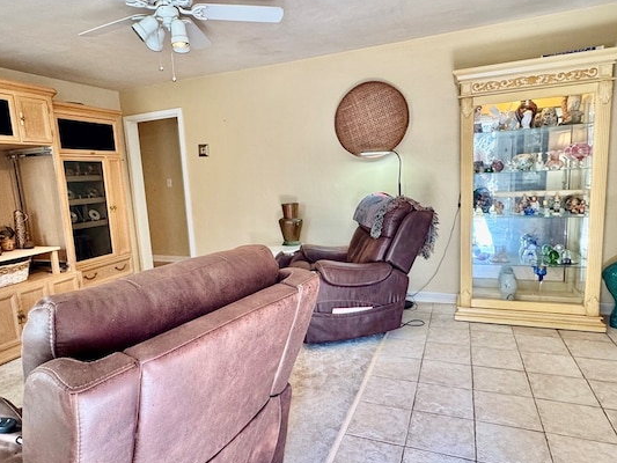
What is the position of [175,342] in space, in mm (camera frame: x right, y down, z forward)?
(-303, 251, 880)

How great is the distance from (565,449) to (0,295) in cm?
358

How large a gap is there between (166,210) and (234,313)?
525 cm

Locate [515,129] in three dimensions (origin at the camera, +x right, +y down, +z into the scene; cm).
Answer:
(163, -81, 319)

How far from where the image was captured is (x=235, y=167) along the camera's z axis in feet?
14.1

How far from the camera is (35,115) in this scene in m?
3.11

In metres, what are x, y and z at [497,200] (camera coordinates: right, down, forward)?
(1.55, -0.25, 3.31)

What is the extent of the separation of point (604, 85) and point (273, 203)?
2.86m

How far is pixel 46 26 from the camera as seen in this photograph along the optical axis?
2.66m

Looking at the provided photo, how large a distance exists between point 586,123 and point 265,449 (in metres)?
3.15

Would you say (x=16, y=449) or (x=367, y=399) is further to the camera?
(x=367, y=399)

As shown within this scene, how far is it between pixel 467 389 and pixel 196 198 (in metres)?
3.42

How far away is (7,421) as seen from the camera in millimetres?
1139

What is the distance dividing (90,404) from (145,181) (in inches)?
229

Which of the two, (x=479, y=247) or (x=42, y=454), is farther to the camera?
(x=479, y=247)

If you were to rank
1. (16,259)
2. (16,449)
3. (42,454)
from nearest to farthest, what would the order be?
(42,454) → (16,449) → (16,259)

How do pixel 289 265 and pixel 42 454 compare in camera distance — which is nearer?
pixel 42 454

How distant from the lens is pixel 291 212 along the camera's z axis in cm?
382

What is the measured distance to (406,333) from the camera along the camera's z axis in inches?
120

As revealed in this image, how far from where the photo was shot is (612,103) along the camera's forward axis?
9.87 ft

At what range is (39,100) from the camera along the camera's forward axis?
10.3ft

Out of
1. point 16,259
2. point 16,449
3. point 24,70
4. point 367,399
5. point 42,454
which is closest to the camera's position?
point 42,454

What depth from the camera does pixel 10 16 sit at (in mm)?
2474
